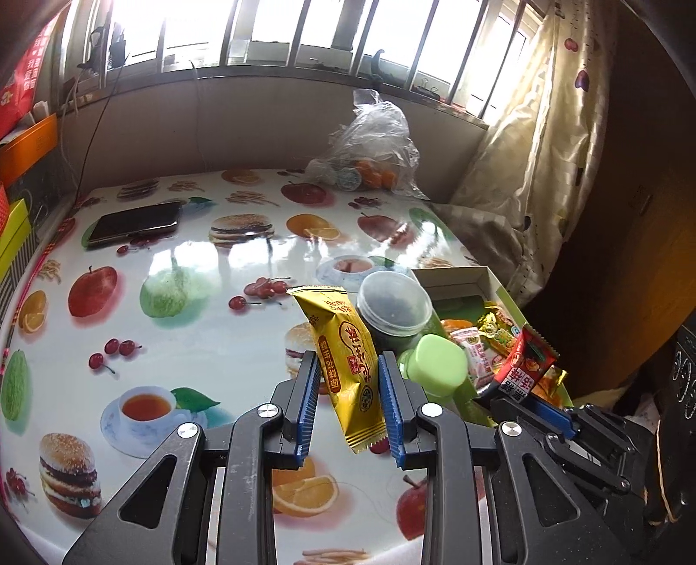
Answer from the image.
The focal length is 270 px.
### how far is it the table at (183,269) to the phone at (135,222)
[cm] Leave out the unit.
14.3

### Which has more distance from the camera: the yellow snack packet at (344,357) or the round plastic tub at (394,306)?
round plastic tub

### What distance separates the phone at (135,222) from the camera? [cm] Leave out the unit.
29.6

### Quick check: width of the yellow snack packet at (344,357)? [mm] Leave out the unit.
26

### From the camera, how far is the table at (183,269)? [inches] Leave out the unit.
10.9

